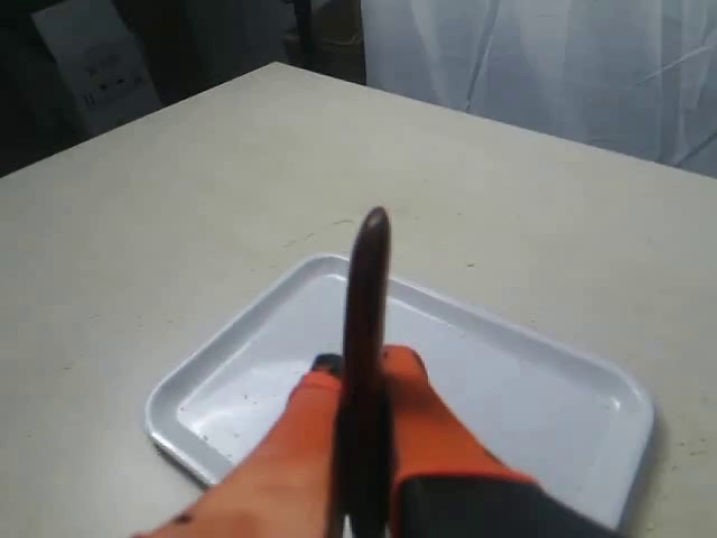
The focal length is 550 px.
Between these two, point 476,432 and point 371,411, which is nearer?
point 371,411

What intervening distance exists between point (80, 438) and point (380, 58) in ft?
2.216

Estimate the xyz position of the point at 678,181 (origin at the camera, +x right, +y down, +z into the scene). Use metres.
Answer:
(0.291, -0.059, 0.505)

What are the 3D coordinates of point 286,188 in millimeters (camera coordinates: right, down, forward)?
(-71, -57, 550)

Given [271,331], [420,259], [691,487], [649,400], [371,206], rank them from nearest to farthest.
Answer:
[691,487]
[649,400]
[271,331]
[420,259]
[371,206]

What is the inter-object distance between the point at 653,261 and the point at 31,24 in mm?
1255

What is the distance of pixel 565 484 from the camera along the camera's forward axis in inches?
11.45

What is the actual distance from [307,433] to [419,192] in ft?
1.489

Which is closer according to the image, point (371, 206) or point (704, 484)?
point (704, 484)

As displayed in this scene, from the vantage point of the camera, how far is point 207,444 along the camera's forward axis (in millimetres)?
330

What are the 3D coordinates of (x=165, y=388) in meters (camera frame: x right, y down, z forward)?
(-0.123, 0.091, 0.355)

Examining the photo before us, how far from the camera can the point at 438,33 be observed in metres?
0.764

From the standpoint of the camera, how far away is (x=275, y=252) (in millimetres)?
469

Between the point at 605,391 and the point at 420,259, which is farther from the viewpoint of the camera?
the point at 420,259

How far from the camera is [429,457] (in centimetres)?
7.6

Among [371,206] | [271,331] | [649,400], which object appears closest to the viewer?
[649,400]

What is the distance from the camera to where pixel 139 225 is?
1.699ft

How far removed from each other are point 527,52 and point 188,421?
1.946 feet

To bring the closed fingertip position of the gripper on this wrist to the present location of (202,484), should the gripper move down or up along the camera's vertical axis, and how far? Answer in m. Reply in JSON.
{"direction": "down", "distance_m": 0.099}

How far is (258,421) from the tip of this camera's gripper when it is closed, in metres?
0.239

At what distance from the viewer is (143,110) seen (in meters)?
1.424

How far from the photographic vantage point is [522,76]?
71.7 cm

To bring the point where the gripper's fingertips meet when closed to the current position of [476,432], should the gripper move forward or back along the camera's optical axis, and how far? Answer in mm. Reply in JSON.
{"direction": "forward", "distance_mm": 200}

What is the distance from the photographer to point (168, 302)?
43.2 centimetres

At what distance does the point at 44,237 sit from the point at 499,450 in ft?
1.449

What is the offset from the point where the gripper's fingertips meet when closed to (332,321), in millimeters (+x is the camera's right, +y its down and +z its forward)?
(-20, 21, 279)

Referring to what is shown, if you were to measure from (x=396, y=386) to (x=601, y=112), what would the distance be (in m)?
0.673
